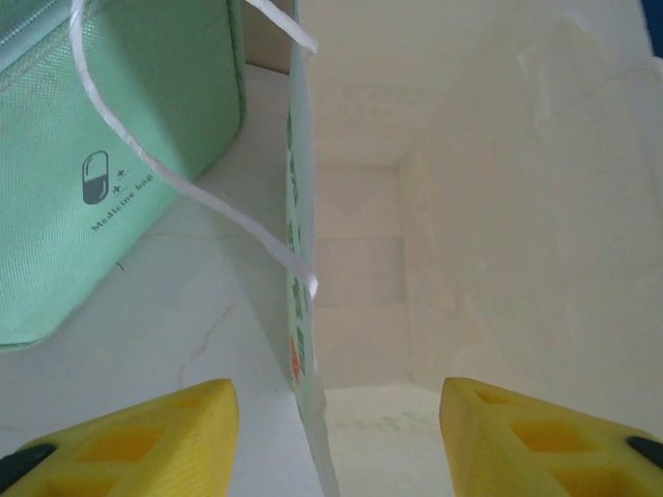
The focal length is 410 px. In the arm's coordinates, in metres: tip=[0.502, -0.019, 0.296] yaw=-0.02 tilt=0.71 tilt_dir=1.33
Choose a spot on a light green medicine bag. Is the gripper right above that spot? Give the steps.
Light green medicine bag: at (79, 196)
Spot straight below the gripper: (281, 361)
Offset right in the picture ≈ -0.122 m
Offset up in the picture ≈ 0.096 m
Picture right, in the arm's axes = (cos(yaw), sin(yaw)) = (cos(-0.02), sin(-0.02)) = (1.000, -0.020)
Picture up, in the arm's axes = (-sin(yaw), cos(yaw)) = (0.020, 1.000)
Move = offset right × picture right + offset up × picture up = -0.122 × (1.000, -0.020) + 0.096 × (0.020, 1.000) = (-0.120, 0.098) m
New position = tip + move = (0.502, -0.019) + (-0.120, 0.098) = (0.382, 0.079) m
Length of the move = √((-0.120)² + 0.098²) = 0.155 m
Lined up (within 0.02 m)? 0.155 ≥ 0.02, so no
